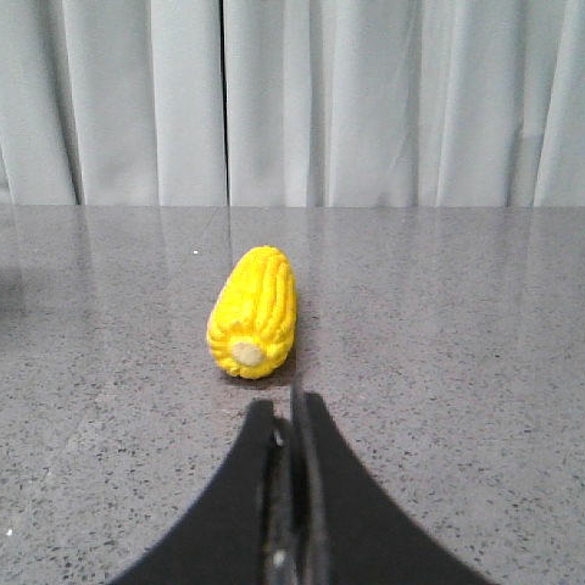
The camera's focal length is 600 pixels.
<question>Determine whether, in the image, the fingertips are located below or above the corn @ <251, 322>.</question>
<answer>below</answer>
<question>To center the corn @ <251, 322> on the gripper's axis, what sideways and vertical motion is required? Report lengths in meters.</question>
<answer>left by 0.019, down by 0.071</answer>
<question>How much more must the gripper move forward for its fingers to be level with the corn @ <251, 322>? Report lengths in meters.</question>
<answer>0.209</answer>
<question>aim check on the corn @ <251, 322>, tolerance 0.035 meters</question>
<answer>nope</answer>
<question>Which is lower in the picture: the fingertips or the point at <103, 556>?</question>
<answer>the point at <103, 556></answer>
